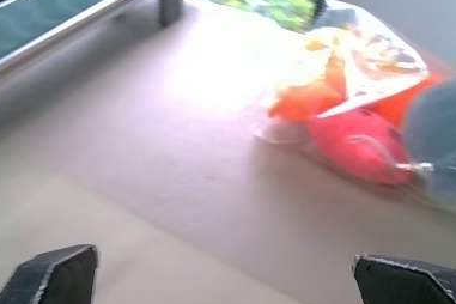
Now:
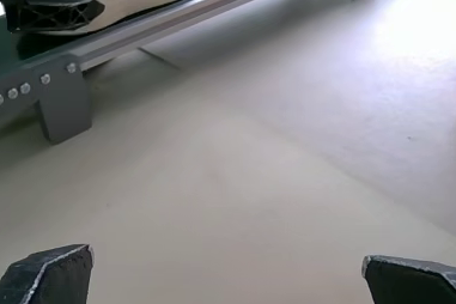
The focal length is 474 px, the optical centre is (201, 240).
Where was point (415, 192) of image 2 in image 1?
[213, 233]
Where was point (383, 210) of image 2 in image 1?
[184, 257]
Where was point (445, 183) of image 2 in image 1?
[238, 219]
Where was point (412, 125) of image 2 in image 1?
[210, 163]
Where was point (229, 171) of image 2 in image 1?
[41, 242]
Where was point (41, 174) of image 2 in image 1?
out of view
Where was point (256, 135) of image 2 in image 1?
[66, 197]
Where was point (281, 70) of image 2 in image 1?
[90, 119]
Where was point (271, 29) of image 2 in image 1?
[78, 73]
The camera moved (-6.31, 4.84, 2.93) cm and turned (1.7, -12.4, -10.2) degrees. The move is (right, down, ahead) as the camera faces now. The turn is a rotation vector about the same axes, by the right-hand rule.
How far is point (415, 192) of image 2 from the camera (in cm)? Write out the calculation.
Match in image 1: (213, 233)
Lens distortion: small
Without the rotation = (213, 233) rotated by (-1.7, 12.4, 10.2) degrees = (317, 259)
Disparity in x = 317 - 415 = -98 px
Pixels from centre = 317 - 201 = 116 px
Depth = (focal length × move right - pixels from centre × move ahead) / disparity = (474 × (-6.31) - 116 × 2.93) / (-98) = (-2990.94 - 339.88) / (-98) = -3330.82 / (-98) = 34.0 cm
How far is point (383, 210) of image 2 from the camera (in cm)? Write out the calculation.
Match in image 1: (184, 257)
Lens distortion: small
Without the rotation = (184, 257) rotated by (-1.7, 12.4, 10.2) degrees = (283, 277)
Disparity in x = 283 - 383 = -100 px
Pixels from centre = 283 - 201 = 82 px
Depth = (focal length × move right - pixels from centre × move ahead) / disparity = (474 × (-6.31) - 82 × 2.93) / (-100) = (-2990.94 - 240.26) / (-100) = -3231.2 / (-100) = 32.3 cm
